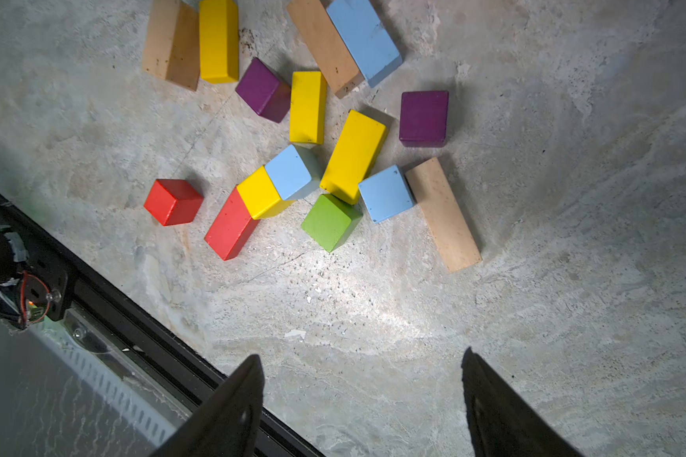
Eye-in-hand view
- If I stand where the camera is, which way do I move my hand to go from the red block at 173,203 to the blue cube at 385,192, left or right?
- right
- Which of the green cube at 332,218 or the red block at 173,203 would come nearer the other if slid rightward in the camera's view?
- the red block
